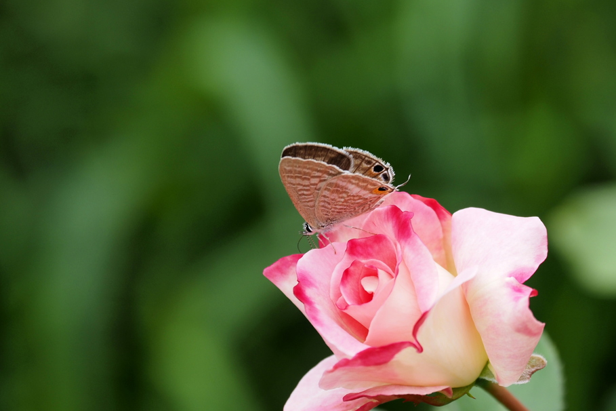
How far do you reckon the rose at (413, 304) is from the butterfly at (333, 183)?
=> approx. 5.2 centimetres
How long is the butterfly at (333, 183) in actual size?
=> approx. 2.9 centimetres
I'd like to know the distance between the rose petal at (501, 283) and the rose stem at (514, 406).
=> approx. 3.4 centimetres
